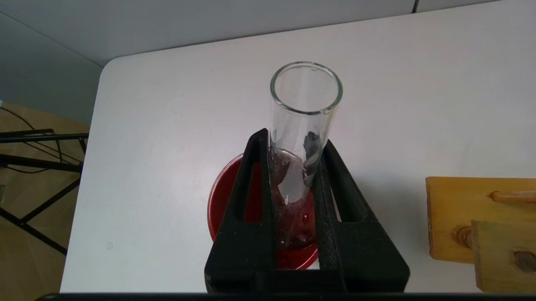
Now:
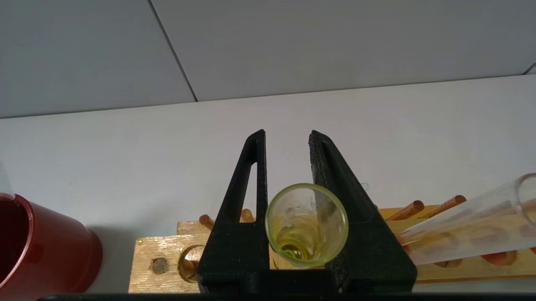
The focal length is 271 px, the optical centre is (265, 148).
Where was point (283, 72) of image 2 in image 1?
out of view
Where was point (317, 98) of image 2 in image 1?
out of view
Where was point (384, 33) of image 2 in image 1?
out of view
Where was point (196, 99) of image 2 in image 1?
[398, 10]
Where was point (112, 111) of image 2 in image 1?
[281, 33]
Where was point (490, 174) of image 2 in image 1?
out of view
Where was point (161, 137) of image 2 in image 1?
[354, 65]
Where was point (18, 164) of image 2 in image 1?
[194, 100]
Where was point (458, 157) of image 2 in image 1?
out of view
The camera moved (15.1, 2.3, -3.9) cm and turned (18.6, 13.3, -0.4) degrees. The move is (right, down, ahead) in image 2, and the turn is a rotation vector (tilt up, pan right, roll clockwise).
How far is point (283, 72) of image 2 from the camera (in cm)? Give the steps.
Match in image 1: out of view, so can't triangulate
Depth by eye ~ 31.0 cm
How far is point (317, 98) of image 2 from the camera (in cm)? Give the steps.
Match in image 1: out of view, so can't triangulate
Depth by eye ~ 33.8 cm
